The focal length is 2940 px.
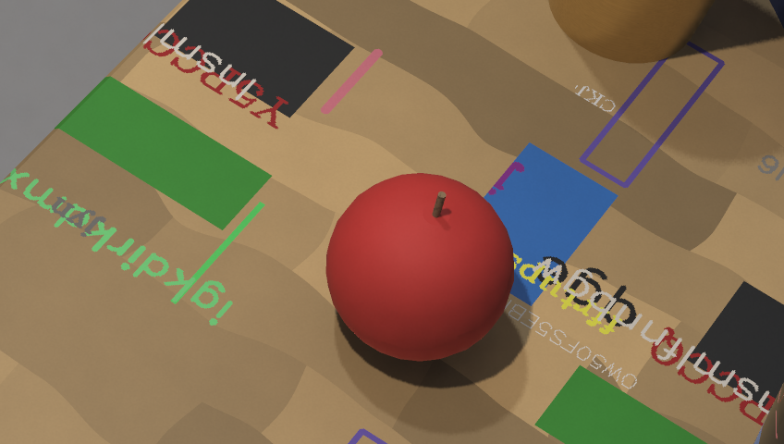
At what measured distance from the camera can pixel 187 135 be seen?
988 mm

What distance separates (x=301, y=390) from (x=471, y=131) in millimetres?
128

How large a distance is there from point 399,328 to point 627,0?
0.17 m

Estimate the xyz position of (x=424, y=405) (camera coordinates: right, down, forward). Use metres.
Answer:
(0.010, 0.059, 0.937)

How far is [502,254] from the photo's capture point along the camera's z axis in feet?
3.02

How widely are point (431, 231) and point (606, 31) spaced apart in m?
0.15

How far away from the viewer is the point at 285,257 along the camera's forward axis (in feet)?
3.16

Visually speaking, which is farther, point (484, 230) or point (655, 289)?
point (655, 289)

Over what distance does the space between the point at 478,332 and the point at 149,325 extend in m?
0.11

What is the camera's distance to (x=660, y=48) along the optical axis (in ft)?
3.40

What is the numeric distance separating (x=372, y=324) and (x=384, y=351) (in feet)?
0.05

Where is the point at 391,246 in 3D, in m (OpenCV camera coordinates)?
(0.000, 0.008, 0.909)

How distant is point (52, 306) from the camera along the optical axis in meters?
0.94

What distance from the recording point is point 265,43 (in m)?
1.02

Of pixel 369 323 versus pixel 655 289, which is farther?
pixel 655 289

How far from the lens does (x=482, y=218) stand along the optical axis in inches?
36.24

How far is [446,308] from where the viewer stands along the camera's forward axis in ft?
2.98

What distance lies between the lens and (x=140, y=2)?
6.677ft

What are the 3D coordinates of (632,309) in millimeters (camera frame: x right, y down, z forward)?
(80, 29, 975)

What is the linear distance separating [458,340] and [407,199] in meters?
0.05
